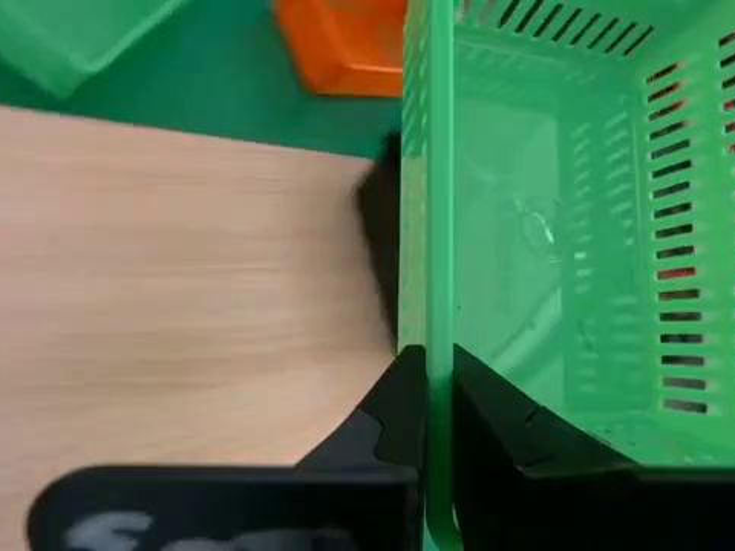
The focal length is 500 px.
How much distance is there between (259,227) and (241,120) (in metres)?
0.11

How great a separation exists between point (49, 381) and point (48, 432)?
0.02 meters

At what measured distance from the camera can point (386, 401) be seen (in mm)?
75

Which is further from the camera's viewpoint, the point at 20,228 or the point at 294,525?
the point at 20,228

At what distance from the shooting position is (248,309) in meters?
0.27

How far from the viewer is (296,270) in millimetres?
303

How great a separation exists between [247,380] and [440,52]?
0.659 feet

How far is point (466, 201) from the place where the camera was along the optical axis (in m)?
0.17

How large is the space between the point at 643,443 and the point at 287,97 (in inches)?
13.74

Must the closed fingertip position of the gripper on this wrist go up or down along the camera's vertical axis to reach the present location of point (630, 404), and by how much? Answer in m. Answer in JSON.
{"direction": "down", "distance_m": 0.025}

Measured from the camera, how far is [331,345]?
0.30m

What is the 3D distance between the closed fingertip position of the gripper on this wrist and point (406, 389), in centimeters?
3.0

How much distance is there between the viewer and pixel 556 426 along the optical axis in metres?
0.07

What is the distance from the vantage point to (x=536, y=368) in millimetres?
162

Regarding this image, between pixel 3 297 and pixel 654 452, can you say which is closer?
pixel 654 452

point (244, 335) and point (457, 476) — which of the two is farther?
point (244, 335)

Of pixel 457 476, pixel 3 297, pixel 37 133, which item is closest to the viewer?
pixel 457 476

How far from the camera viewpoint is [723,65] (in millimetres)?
157

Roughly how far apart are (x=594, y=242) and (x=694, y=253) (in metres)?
0.03

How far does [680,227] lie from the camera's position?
164mm

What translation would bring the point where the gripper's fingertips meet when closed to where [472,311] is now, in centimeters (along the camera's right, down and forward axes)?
(2.0, -0.7, 5.1)

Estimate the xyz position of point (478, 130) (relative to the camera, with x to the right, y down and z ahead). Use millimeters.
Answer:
(39, -50, 170)

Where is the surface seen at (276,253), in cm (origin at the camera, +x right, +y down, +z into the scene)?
(-5.4, -1.3, 29.8)

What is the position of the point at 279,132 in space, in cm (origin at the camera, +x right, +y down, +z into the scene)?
(-6.7, -10.9, 38.0)

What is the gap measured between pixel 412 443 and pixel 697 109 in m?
0.16

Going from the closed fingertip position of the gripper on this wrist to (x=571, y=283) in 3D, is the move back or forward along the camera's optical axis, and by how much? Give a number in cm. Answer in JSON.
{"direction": "forward", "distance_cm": 6.0}

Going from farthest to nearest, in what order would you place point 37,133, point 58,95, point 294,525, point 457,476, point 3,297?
point 58,95 → point 37,133 → point 3,297 → point 457,476 → point 294,525
